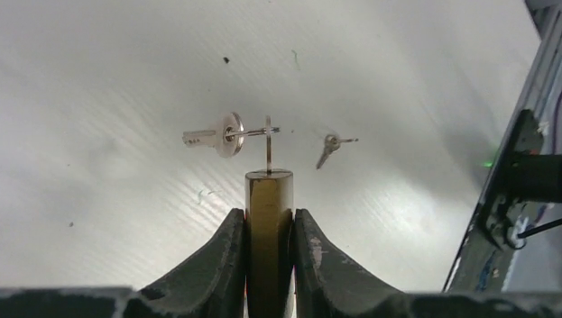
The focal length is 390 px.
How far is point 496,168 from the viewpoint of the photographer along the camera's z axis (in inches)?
19.82

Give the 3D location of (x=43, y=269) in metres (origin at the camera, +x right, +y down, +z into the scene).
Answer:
(-0.132, 0.062, 0.213)

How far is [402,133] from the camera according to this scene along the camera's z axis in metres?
0.396

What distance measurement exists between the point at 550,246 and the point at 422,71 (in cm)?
40.4

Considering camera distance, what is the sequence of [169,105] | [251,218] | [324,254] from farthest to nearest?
[169,105], [251,218], [324,254]

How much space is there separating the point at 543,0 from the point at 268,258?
724mm

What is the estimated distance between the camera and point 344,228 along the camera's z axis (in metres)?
0.348

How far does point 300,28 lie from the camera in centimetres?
31.9

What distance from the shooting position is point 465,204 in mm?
465

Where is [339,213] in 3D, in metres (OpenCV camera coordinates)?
(0.052, 0.048, 0.345)

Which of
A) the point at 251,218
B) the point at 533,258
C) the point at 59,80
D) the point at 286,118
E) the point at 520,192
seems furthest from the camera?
the point at 533,258

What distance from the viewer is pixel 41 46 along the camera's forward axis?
21.3cm

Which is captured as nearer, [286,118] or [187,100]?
[187,100]

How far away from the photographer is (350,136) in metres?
0.353

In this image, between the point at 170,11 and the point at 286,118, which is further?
the point at 286,118

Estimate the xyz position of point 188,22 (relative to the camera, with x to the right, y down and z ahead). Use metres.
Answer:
(-0.062, -0.092, 0.263)

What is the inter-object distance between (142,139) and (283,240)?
15.6 cm

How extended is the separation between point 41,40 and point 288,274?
19.2 cm

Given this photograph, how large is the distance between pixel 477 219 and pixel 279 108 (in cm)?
32.2

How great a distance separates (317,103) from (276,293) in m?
0.232

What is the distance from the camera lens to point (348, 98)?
352 mm

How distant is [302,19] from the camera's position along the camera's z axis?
0.321 m

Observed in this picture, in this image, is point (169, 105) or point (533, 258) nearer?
point (169, 105)
